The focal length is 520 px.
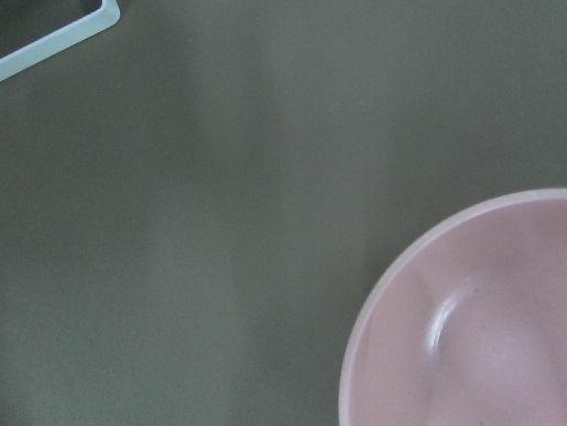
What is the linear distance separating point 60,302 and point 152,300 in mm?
41

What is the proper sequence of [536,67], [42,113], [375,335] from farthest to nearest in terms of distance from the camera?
[42,113] → [536,67] → [375,335]

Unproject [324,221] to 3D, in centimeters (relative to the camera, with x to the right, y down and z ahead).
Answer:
(1.7, 0.3, 21.7)

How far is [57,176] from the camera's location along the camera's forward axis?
0.230m

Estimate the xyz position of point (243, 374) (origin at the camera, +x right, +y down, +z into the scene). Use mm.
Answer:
(-17, 69, 223)

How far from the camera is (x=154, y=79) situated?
22.4cm

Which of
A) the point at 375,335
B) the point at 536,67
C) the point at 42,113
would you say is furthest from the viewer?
the point at 42,113

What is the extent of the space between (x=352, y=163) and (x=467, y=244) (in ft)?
0.202

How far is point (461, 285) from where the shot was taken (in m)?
0.203

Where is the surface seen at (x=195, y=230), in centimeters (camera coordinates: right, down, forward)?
(-3.7, 0.7, 22.3)

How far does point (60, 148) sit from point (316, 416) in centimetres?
16.0

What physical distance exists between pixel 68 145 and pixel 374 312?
5.96 inches

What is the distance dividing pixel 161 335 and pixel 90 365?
0.034 m

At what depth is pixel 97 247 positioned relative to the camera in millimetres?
228

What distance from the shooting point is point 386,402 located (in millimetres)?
190

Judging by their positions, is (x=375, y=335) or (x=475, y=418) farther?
(x=475, y=418)

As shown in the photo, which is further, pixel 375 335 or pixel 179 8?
pixel 179 8

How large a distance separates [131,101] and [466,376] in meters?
0.182

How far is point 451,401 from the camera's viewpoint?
8.27 inches

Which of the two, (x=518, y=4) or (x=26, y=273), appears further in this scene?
(x=26, y=273)

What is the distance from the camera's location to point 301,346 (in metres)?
0.220

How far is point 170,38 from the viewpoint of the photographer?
22.3 cm

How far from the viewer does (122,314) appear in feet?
0.748
